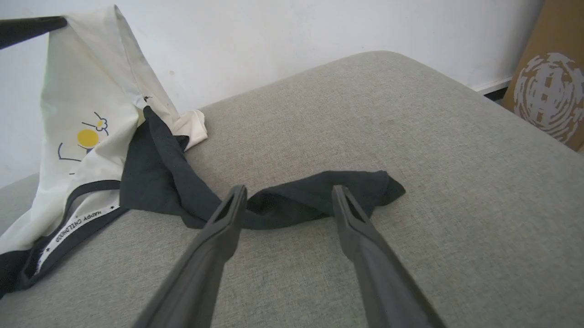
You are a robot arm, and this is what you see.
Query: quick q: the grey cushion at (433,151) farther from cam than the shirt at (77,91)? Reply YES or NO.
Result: NO
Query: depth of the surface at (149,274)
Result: I'd estimate 7.4 inches.
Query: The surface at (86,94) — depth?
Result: That's 10.3 inches.
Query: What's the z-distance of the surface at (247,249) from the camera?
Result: Looks like 7.2 inches.
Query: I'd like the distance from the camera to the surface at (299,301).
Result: 6.1 inches from the camera.
